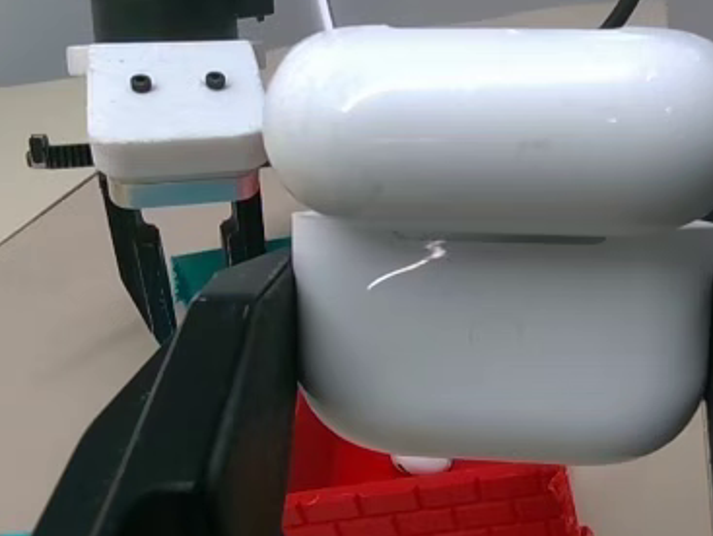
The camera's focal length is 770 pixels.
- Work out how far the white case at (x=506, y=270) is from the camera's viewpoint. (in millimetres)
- About 85 millimetres.
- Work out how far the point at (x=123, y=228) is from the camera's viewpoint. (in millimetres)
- About 259 millimetres.
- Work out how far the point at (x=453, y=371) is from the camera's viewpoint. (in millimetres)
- About 89 millimetres.
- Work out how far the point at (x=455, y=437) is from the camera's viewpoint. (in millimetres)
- About 91 millimetres.
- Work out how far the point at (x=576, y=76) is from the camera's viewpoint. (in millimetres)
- About 70 millimetres.
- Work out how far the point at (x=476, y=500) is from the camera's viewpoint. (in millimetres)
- About 179 millimetres.
